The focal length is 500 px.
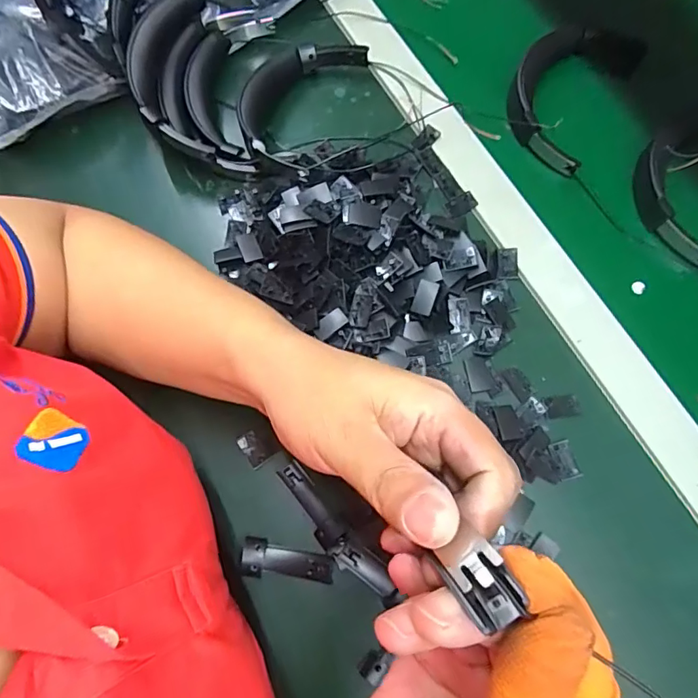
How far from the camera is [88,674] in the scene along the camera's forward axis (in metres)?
0.176

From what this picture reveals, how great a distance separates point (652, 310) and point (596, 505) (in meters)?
0.185

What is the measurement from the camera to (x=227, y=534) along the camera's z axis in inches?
13.20

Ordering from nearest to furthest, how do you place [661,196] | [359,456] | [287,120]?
[359,456], [661,196], [287,120]

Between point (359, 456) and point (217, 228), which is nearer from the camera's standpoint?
point (359, 456)

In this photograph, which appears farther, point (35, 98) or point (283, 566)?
point (35, 98)

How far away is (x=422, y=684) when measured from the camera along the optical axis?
0.188m

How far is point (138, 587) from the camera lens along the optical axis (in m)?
0.203

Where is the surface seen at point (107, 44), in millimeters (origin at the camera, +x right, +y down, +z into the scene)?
(-203, -256, 417)

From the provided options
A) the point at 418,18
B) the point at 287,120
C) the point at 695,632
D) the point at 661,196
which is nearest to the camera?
the point at 695,632

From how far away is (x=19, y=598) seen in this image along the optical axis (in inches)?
6.18

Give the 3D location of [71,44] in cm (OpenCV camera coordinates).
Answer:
(-22.4, -24.6, 40.2)

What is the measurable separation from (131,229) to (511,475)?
25.9 centimetres

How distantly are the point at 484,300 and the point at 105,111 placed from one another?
0.366 metres

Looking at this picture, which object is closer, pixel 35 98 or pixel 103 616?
pixel 103 616

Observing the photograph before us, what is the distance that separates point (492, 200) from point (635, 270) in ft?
0.459

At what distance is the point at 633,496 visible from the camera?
341 millimetres

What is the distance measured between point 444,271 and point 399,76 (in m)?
0.198

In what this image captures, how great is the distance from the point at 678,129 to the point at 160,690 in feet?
1.691

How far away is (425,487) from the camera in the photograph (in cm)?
16.4

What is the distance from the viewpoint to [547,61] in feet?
1.467

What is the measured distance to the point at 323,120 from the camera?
444mm

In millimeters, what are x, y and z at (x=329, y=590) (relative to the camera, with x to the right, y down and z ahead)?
(-13, 163, 335)
